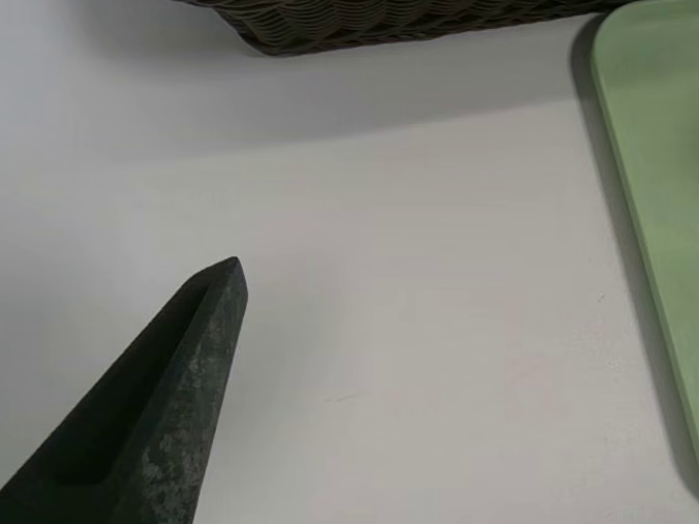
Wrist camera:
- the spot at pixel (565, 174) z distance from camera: 32.7 centimetres
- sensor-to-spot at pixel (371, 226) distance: 32.6 centimetres
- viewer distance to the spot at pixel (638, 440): 28.5 centimetres
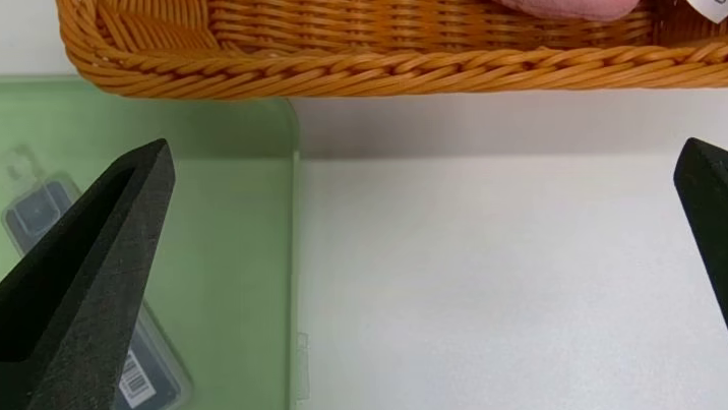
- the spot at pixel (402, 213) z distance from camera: 32.5 centimetres
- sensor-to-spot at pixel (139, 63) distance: 24.7 centimetres
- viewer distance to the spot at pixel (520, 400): 30.9 centimetres
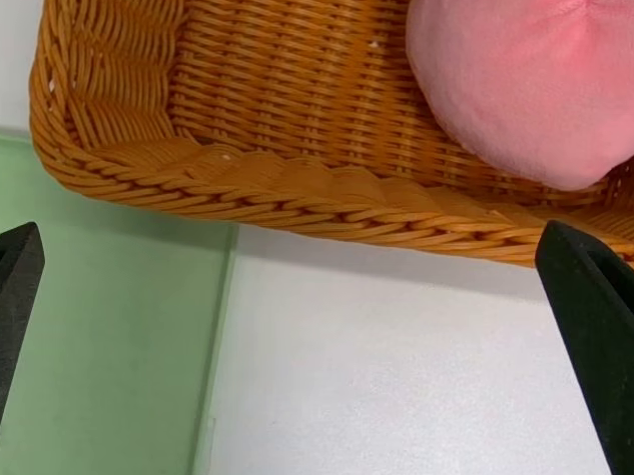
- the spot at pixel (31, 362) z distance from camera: 32.2 centimetres
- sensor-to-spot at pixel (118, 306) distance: 32.7 centimetres
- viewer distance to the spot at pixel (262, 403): 32.7 centimetres
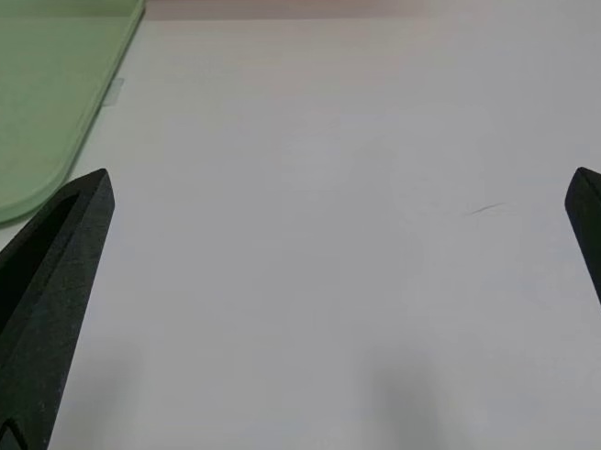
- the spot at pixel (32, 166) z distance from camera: 29.0 centimetres
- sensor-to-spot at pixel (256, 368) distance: 21.1 centimetres
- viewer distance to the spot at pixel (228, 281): 23.9 centimetres
